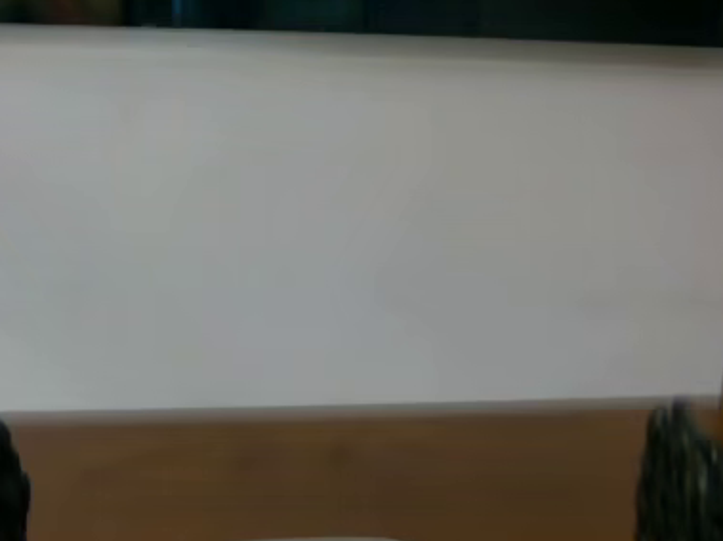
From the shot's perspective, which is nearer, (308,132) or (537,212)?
(308,132)

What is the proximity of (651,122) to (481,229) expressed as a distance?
0.20 m

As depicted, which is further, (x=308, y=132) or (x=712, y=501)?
(x=308, y=132)

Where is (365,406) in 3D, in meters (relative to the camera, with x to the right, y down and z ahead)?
(0.003, 0.145, 0.663)

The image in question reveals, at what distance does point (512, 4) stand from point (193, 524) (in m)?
0.53

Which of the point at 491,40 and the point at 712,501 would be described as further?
the point at 491,40

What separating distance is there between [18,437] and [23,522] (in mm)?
569

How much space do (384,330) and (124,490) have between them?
29.2 centimetres

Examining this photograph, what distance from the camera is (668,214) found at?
67.0cm

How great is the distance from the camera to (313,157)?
1.929 feet

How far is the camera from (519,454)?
1.964 feet

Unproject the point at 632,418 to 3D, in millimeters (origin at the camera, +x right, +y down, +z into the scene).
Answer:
(283, 155, 670)

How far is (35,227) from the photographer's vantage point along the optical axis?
562mm

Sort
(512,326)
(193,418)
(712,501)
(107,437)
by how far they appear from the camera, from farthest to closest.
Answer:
(512,326) → (193,418) → (107,437) → (712,501)

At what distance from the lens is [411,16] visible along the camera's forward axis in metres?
0.57

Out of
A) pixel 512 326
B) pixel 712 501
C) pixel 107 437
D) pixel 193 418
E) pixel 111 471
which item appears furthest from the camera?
pixel 512 326

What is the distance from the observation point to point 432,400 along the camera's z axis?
2.237 ft

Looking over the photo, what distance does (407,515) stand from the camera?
1.665ft

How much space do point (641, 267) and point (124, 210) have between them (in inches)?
21.19

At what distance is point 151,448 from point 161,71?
34.9 centimetres

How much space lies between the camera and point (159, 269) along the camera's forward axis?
594 mm

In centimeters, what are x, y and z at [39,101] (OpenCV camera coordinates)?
(-29.0, -15.2, 53.3)

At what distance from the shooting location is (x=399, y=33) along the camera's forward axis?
1.868ft
